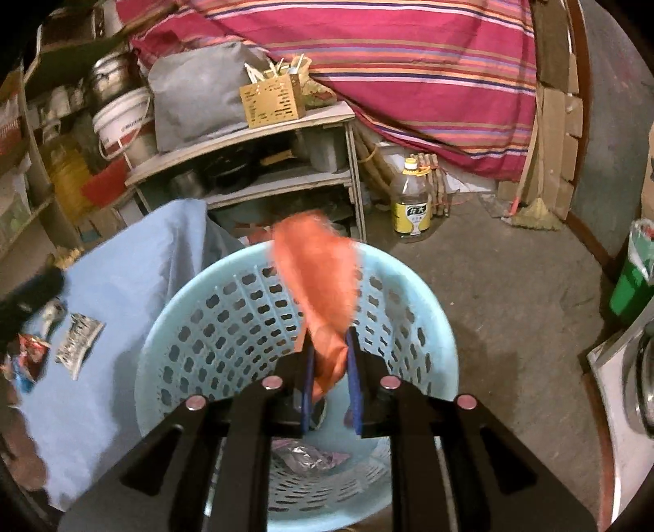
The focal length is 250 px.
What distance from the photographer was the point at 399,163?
1054mm

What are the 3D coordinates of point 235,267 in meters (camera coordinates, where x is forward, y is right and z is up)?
(0.245, -0.094, 0.001)

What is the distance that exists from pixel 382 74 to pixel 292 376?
1020mm

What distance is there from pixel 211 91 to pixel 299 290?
2.500 ft

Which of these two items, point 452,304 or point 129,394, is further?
point 452,304

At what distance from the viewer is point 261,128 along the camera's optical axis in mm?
584

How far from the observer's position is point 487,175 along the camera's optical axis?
3.440 ft

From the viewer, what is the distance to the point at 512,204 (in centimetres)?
99.0

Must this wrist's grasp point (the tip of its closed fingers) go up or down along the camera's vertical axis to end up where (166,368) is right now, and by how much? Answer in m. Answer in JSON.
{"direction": "down", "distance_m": 0.054}

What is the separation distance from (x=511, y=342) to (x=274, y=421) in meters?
0.841

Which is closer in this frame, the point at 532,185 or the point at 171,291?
the point at 171,291

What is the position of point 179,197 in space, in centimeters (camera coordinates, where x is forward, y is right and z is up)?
(79.7, -55.7, 26.7)

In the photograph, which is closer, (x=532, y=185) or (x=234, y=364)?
(x=234, y=364)

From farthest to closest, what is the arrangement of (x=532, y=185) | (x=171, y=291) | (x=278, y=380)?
1. (x=532, y=185)
2. (x=171, y=291)
3. (x=278, y=380)

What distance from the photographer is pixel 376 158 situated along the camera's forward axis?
0.929m

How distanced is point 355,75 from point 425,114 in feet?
1.067

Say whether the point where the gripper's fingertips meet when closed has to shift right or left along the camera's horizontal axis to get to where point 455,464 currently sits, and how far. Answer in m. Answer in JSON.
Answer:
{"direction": "right", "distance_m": 0.035}

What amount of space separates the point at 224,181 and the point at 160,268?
1.808 ft

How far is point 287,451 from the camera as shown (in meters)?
0.251

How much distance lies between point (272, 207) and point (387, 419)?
0.984m

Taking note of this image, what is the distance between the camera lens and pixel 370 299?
0.252 m

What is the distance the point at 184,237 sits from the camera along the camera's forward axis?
1.238ft

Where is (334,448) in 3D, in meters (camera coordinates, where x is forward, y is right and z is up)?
(0.254, 0.008, -0.222)

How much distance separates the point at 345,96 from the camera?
802 millimetres

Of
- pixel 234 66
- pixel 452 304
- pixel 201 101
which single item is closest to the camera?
pixel 234 66

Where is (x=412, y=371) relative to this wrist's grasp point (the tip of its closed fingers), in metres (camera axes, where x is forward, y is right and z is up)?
(0.072, 0.074, -0.054)

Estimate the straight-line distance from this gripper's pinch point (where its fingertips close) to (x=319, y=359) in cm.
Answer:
2.7
